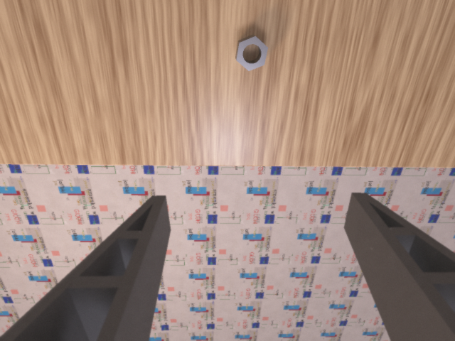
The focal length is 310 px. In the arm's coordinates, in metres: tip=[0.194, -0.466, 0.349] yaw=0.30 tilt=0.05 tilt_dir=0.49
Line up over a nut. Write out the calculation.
Nut: at (261, 55)
Spot straight below the gripper: (225, 62)
Error right in the image ≈ 0.039 m
Error up in the image ≈ 0.010 m
Image right, in the arm's axes = (cos(yaw), sin(yaw)) = (cos(0.30), sin(0.30)) = (0.955, 0.296)
Image up, in the arm's axes = (-sin(yaw), cos(yaw)) = (-0.296, 0.955)
Move = error right × image right + error up × image up = 0.039 × (0.955, 0.296) + 0.010 × (-0.296, 0.955) = (0.034, 0.021) m
Target = tip + move = (0.194, -0.466) + (0.034, 0.021) = (0.228, -0.445) m
Distance to move = √(0.034² + 0.021²) = 0.040 m
Lined up to begin with (within 0.02 m)? 0.040 ≥ 0.02, so no
